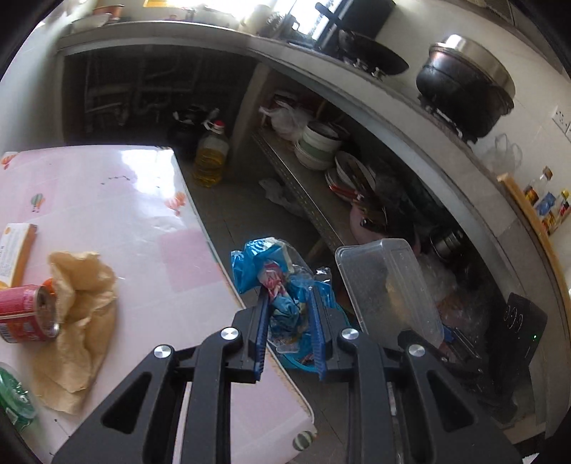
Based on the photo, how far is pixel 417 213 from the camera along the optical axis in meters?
0.71

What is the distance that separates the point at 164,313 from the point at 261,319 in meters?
0.20

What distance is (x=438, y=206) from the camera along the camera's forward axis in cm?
65.6

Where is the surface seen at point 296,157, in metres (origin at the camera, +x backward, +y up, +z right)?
(-0.852, 0.337, 0.043)

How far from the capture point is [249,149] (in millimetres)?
1027

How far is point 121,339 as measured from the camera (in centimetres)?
18.1

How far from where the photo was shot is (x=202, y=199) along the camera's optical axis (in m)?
1.01

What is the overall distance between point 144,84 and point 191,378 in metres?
1.48

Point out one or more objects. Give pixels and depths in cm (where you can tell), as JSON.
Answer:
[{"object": "crumpled tan paper", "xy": [77, 321]}, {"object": "tabletop", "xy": [118, 214], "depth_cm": 27.2}, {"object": "crumpled blue wrapper", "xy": [275, 282], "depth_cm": 11.2}, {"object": "container", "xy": [387, 286], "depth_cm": 20.0}]

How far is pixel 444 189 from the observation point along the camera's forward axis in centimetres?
33.7

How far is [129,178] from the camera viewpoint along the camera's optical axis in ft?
1.05

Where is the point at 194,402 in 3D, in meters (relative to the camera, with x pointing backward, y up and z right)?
(-0.045, -0.045, -0.025)

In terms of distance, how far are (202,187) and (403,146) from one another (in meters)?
0.96

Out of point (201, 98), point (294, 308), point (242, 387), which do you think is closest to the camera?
point (294, 308)

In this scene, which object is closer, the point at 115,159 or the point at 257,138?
the point at 115,159

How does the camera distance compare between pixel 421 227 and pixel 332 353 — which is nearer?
pixel 332 353

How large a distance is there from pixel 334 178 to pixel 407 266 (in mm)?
610

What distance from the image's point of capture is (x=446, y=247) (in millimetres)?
669
